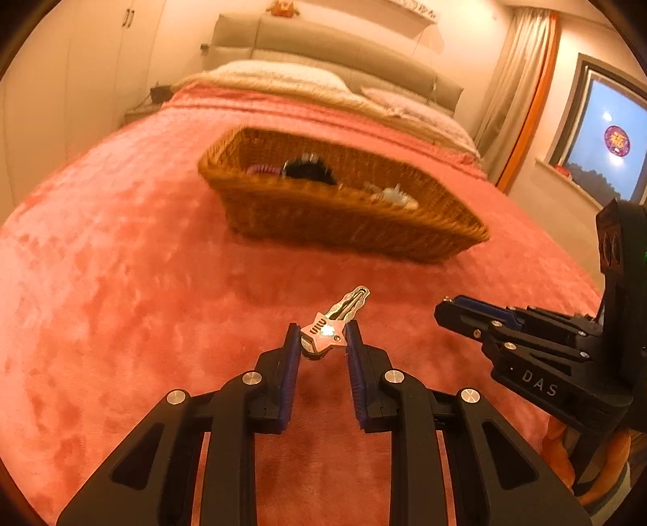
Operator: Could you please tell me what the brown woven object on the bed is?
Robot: It is a wicker basket.
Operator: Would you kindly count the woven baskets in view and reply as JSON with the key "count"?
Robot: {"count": 1}
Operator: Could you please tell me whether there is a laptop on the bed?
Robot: No, there isn't.
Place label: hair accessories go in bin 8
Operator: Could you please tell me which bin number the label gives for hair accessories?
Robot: The label gives bin 8 for hair accessories.
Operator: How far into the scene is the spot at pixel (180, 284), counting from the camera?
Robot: 150 millimeters.
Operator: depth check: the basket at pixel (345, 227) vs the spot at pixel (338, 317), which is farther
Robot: The basket.
